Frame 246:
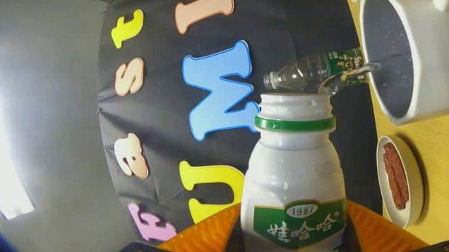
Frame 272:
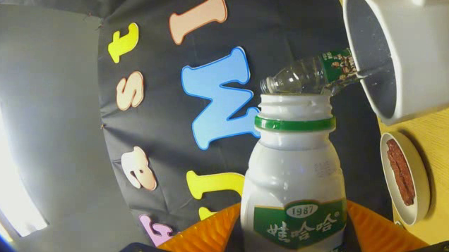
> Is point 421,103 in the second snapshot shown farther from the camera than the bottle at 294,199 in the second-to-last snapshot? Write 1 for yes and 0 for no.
0
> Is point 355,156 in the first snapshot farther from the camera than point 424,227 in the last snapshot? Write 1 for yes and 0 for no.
1
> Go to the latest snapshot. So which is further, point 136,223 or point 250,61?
Point 136,223
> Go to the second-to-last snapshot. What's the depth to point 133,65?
~109.2 cm
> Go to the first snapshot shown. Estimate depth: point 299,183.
~9.2 cm
